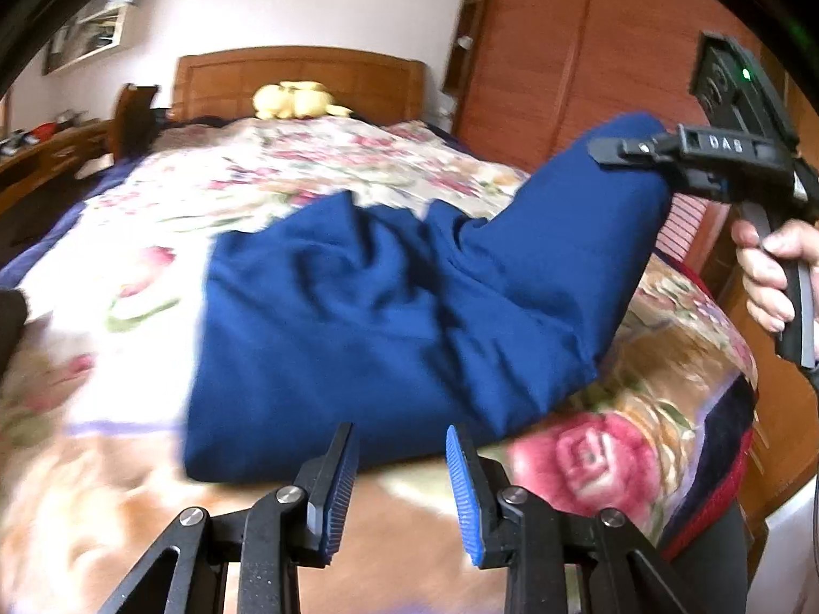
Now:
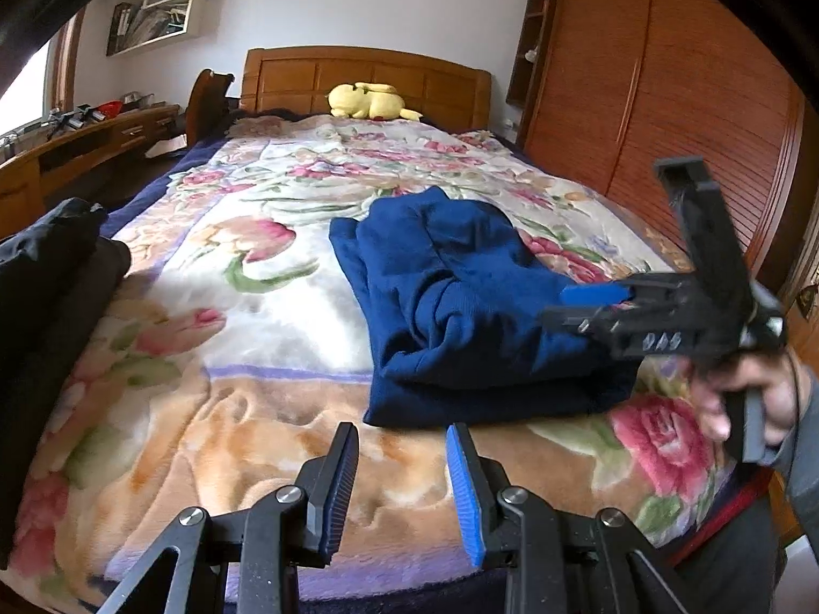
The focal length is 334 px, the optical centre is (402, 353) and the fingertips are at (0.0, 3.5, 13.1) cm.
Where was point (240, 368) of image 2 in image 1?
[94, 425]
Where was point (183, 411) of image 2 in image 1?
[44, 476]
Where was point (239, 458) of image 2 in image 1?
[75, 526]
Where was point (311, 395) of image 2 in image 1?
[145, 453]
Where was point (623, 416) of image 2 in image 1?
[532, 451]
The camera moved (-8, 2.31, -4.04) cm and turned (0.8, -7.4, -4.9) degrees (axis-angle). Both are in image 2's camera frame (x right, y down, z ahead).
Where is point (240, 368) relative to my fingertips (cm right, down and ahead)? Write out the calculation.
In image 1: (94, 425)
Lens distortion: too large to triangulate
Depth ~ 21.7 cm
Right of the camera ~ -11.5 cm
Down from the camera ~ 1.1 cm
Offset = (right, down, depth) - fingertips = (-11.5, 1.1, 21.7) - (0.0, 3.5, 13.1) = (-11.5, -2.4, 8.6) cm
Between the fingers? no
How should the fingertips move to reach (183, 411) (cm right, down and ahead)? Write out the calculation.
In image 1: (44, 476)
Lens distortion: too large to triangulate
Depth ~ 16.6 cm
Right of the camera ~ -13.1 cm
Down from the camera ~ 3.5 cm
Offset = (right, down, depth) - fingertips = (-13.1, 3.5, 16.6) - (0.0, 3.5, 13.1) = (-13.1, 0.0, 3.5) cm
Between the fingers? no
